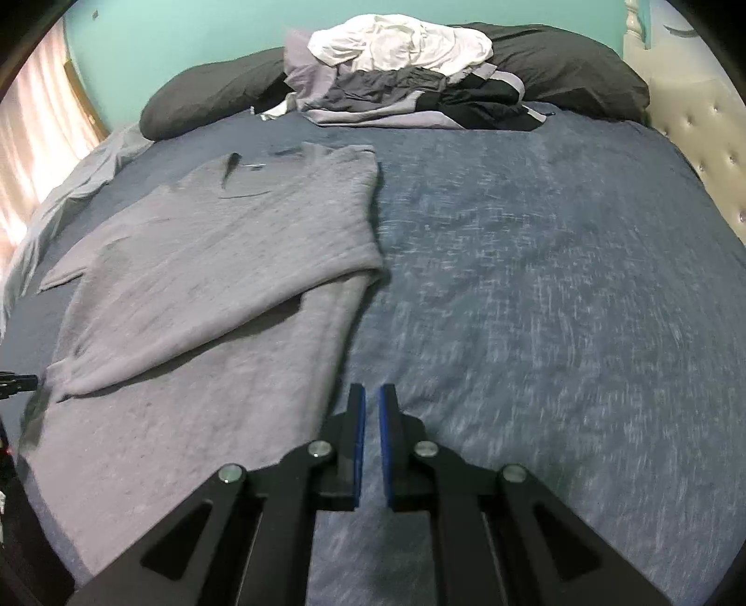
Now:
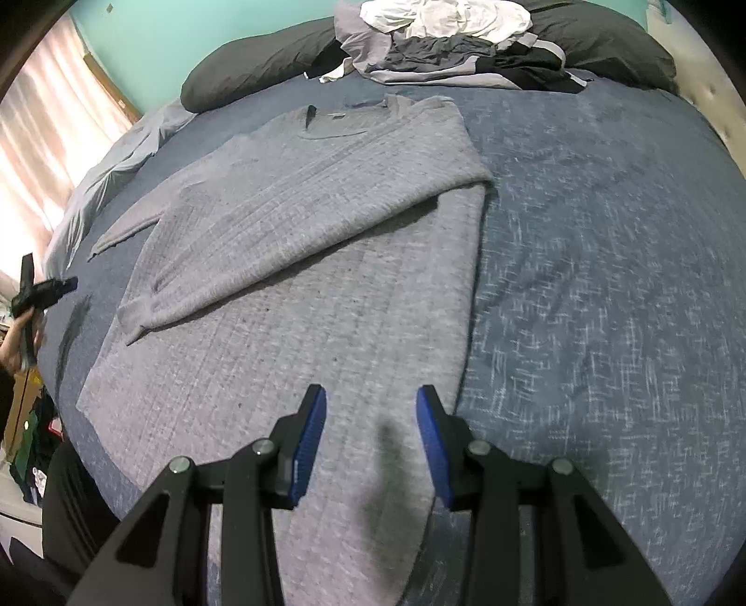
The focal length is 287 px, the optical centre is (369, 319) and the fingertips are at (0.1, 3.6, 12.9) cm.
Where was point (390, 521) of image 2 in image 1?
out of view
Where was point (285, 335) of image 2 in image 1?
[158, 437]
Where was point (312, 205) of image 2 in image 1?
[193, 291]
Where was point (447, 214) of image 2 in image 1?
[304, 324]
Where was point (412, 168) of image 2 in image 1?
[290, 251]
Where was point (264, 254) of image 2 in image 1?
[149, 344]
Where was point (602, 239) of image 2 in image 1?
[519, 338]
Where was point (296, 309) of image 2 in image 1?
[168, 411]
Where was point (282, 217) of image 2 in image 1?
[168, 302]
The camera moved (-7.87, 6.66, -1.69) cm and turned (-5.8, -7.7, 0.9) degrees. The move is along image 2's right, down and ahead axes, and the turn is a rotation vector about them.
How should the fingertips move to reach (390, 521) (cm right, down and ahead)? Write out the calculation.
Match in image 1: out of view, so can't triangulate
Depth: about 13.4 cm
Right of the camera: about 1.2 cm
Down from the camera: about 11.6 cm
From the fingertips = (right, down, depth) - fingertips = (1.2, 11.6, 13.4) - (0.1, 3.6, 12.9) = (1.1, 8.0, 0.5) cm
Between the fingers? no
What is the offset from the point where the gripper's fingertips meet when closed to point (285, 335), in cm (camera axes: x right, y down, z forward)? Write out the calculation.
Match in image 1: (158, 437)
Lens distortion: too large to triangulate
Depth: about 21.8 cm
Right of the camera: about -6.6 cm
Down from the camera: about 1.3 cm
From the fingertips = (right, down, depth) - fingertips = (-6.6, 1.3, 21.8) - (0.1, 3.6, 12.9) = (-6.7, -2.3, 8.9) cm
Between the fingers? no
